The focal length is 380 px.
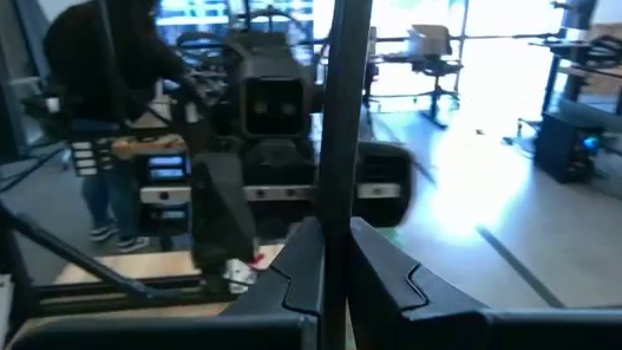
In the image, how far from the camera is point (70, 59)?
5.094 feet

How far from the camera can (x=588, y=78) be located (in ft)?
11.219

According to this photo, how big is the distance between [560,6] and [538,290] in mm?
3418

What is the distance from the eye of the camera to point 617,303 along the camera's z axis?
198.8 centimetres

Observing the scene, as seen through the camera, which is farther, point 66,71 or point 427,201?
point 427,201

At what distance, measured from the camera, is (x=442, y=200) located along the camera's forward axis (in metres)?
3.038

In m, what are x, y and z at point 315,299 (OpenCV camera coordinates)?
(0.001, 0.020, 0.063)

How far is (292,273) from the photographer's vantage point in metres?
0.073

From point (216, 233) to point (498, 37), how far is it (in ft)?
17.047

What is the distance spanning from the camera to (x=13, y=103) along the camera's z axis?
3.532 metres

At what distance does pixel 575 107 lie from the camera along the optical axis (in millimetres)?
3426

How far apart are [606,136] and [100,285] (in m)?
3.776

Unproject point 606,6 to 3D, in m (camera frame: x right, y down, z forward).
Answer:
(3.128, -1.783, 4.081)

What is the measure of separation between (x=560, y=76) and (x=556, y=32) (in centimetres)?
57.3

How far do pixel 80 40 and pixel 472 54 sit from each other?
4.409 m

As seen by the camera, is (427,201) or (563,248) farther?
(427,201)

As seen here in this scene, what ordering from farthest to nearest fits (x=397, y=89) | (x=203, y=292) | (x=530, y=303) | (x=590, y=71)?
1. (x=397, y=89)
2. (x=590, y=71)
3. (x=530, y=303)
4. (x=203, y=292)

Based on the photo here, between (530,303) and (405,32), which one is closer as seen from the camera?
(530,303)

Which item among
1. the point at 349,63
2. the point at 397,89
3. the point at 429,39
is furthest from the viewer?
the point at 397,89

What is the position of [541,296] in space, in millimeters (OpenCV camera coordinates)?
(1206, 634, 2031)

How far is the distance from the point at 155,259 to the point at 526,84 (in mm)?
4994

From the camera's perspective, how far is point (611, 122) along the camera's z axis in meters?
3.086

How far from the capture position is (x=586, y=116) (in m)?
3.298
